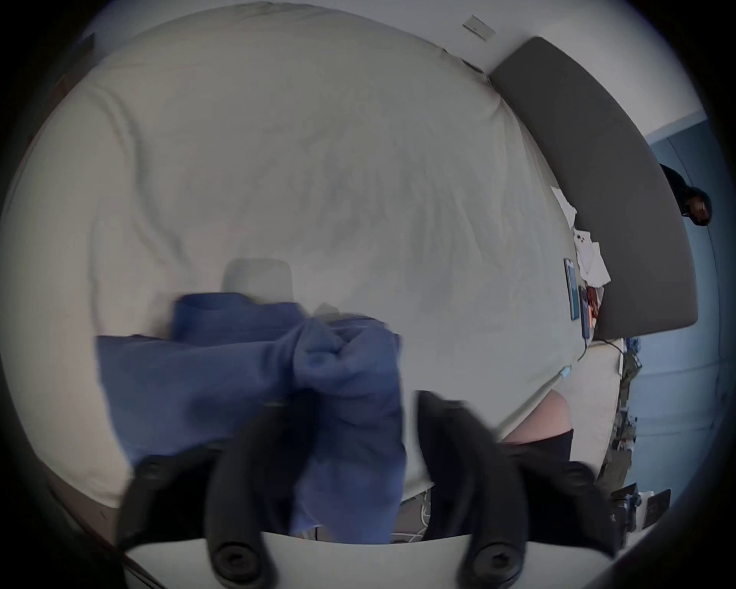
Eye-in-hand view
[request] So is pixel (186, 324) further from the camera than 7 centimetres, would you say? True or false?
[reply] true
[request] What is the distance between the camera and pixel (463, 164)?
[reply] roughly 28.4 centimetres
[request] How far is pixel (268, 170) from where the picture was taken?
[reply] roughly 16.2 centimetres
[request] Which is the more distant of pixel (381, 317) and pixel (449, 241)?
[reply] pixel (449, 241)
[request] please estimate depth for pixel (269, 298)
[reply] roughly 14.8 centimetres
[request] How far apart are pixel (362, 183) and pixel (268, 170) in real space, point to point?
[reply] roughly 9.1 centimetres
